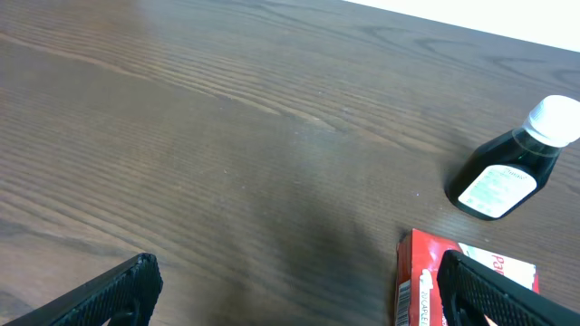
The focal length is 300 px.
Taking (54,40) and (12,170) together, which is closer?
(12,170)

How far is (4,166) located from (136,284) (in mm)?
261

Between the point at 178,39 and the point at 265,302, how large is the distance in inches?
14.10

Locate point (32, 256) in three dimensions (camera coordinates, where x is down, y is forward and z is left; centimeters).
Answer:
(6.6, 20.4, 18.2)

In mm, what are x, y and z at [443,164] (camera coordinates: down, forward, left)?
(1, 297, -154)

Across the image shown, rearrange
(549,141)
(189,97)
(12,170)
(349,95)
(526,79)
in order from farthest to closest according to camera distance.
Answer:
(526,79), (349,95), (189,97), (12,170), (549,141)

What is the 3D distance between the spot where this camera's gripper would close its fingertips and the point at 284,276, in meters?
0.126

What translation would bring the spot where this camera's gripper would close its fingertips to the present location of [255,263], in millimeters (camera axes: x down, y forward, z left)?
(40, 120, 26)

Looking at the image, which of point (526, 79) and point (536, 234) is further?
point (526, 79)

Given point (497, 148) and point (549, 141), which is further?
point (497, 148)

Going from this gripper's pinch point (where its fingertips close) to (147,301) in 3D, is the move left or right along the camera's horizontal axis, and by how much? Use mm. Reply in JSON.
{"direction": "left", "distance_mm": 44}

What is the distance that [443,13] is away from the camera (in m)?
0.517

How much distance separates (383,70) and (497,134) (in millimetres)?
158

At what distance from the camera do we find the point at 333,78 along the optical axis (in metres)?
0.374

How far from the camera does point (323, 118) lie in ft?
1.064

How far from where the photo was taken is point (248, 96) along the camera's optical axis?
33.6 cm

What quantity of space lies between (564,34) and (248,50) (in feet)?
1.742

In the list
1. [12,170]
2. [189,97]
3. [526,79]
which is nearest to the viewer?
[12,170]

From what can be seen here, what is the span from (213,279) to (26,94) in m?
0.288

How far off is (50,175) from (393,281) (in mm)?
292

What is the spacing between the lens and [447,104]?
364 mm

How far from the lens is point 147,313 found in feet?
0.295

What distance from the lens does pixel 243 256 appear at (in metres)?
0.218

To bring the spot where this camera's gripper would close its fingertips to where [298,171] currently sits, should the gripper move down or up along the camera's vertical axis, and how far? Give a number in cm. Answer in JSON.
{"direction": "up", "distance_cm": 2.6}

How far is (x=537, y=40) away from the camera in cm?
50.8

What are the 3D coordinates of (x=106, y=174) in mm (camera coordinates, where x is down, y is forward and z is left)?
(10, 252, 160)

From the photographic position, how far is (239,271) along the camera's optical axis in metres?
0.211
